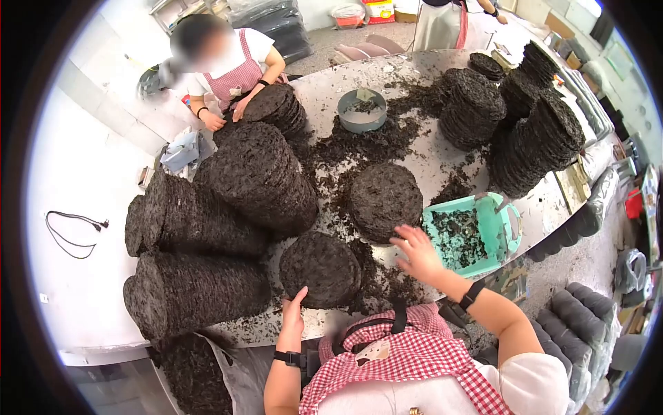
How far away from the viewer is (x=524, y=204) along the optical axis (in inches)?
25.68

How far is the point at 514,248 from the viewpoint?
0.495 m

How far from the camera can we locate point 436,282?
41.4 centimetres

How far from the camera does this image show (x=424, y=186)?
28.50 inches

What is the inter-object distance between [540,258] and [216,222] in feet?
6.127

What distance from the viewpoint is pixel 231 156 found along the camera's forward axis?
42.9 cm

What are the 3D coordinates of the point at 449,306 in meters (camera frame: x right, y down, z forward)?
(0.207, 0.194, 0.381)

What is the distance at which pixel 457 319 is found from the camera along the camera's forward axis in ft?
1.202

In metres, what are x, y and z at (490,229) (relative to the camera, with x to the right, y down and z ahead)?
(0.466, 0.053, 0.593)

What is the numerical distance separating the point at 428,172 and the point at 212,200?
2.346 ft

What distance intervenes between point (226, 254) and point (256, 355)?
0.547 m

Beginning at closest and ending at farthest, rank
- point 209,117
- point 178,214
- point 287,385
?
1. point 287,385
2. point 178,214
3. point 209,117

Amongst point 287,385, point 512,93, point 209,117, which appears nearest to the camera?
point 287,385

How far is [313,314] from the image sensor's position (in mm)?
653

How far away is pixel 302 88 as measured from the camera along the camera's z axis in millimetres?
885

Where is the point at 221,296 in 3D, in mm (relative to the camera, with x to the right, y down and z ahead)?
(-323, 205, 429)

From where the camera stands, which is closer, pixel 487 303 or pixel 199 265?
pixel 487 303

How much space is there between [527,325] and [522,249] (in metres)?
0.501

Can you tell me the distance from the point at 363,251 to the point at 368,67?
2.870 ft

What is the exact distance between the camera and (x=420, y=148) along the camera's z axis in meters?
0.759

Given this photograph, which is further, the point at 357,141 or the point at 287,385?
the point at 357,141

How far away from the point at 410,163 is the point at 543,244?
1.090 metres
